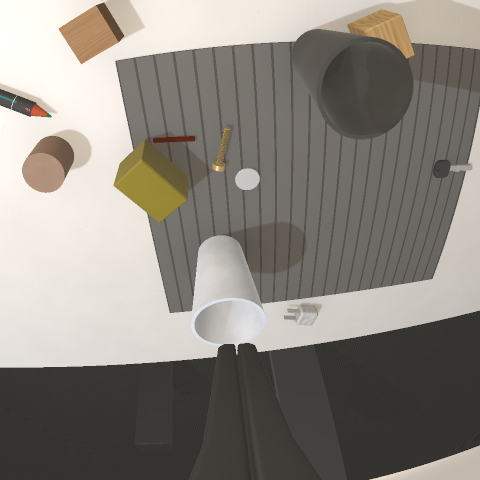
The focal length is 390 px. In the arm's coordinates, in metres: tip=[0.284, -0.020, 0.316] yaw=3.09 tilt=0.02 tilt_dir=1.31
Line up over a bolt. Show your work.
Bolt: at (222, 150)
Spot straight below the gripper: (201, 101)
Error right in the picture ≈ 0.019 m
Error up in the picture ≈ -0.042 m
Picture right, in the arm's axes = (cos(yaw), sin(yaw)) = (cos(3.09), sin(3.09)) = (-0.999, 0.052)
Picture up, in the arm's axes = (-sin(yaw), cos(yaw)) = (-0.052, -0.999)
Move = error right · picture right + error up · picture up = 0.019 · (-0.999, 0.052) + (-0.042) · (-0.052, -0.999) = (-0.017, 0.043) m
New position = tip + move = (0.284, -0.020) + (-0.017, 0.043) = (0.267, 0.023) m
Distance to move = √((-0.017)² + 0.043²) = 0.046 m
Lined up before moving (within 0.02 m)? 0.046 ≥ 0.02, so no
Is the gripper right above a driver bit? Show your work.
Driver bit: at (174, 139)
Spot straight below the gripper: (201, 101)
Error right in the picture ≈ -0.022 m
Error up in the picture ≈ -0.033 m
Picture right, in the arm's axes = (cos(yaw), sin(yaw)) = (cos(3.09), sin(3.09)) = (-0.999, 0.052)
Picture up, in the arm's axes = (-sin(yaw), cos(yaw)) = (-0.052, -0.999)
Move = error right · picture right + error up · picture up = -0.022 · (-0.999, 0.052) + (-0.033) · (-0.052, -0.999) = (0.024, 0.032) m
New position = tip + move = (0.284, -0.020) + (0.024, 0.032) = (0.308, 0.012) m
Distance to move = √(0.024² + 0.032²) = 0.040 m
Lined up (within 0.02 m)? 0.040 ≥ 0.02, so no
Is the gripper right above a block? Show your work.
Block: at (152, 181)
Spot straight below the gripper: (201, 101)
Error right in the picture ≈ -0.040 m
Error up in the picture ≈ -0.053 m
Picture right, in the arm's axes = (cos(yaw), sin(yaw)) = (cos(3.09), sin(3.09)) = (-0.999, 0.052)
Picture up, in the arm's axes = (-sin(yaw), cos(yaw)) = (-0.052, -0.999)
Move = error right · picture right + error up · picture up = -0.040 · (-0.999, 0.052) + (-0.053) · (-0.052, -0.999) = (0.043, 0.051) m
New position = tip + move = (0.284, -0.020) + (0.043, 0.051) = (0.327, 0.031) m
Distance to move = √(0.043² + 0.051²) = 0.067 m
Lined up (within 0.02 m)? 0.067 ≥ 0.02, so no
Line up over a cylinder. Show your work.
Cylinder: at (48, 164)
Spot straight below the gripper: (201, 101)
Error right in the picture ≈ -0.128 m
Error up in the picture ≈ -0.039 m
Picture right, in the arm's axes = (cos(yaw), sin(yaw)) = (cos(3.09), sin(3.09)) = (-0.999, 0.052)
Picture up, in the arm's axes = (-sin(yaw), cos(yaw)) = (-0.052, -0.999)
Move = error right · picture right + error up · picture up = -0.128 · (-0.999, 0.052) + (-0.039) · (-0.052, -0.999) = (0.130, 0.032) m
New position = tip + move = (0.284, -0.020) + (0.130, 0.032) = (0.414, 0.012) m
Distance to move = √(0.130² + 0.032²) = 0.134 m
Lined up before moving (within 0.02 m)? 0.134 ≥ 0.02, so no
